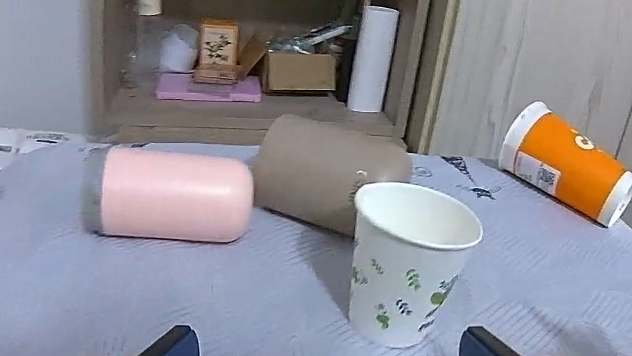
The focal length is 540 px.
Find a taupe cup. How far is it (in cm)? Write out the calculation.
Position in the image: (311, 167)
Edges: (314, 223), (345, 128)
Size in pixels = sqrt((345 - 314)^2 + (223 - 128)^2) = 100 px
Physical size: about 7.4 cm
Distance = focal length * physical size / size in pixels = 540 * 7.4 / 100 = 40.0 cm
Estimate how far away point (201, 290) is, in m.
0.328
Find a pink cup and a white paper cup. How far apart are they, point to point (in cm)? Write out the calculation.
Pink cup: at (136, 193), depth: about 33.5 cm
White paper cup: at (414, 244), depth: about 26.8 cm
Gap in the image plane: about 17.1 cm
Depth gap = 33.5 - 26.8 = 6.7 cm
Distance = sqrt(gap in the image plane^2 + depth gap^2) = sqrt(17.1^2 + 6.7^2) = 18.4 cm
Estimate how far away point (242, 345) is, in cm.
29.4
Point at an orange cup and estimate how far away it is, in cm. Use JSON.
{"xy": [545, 151], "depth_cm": 49.6}
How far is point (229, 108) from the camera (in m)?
0.830
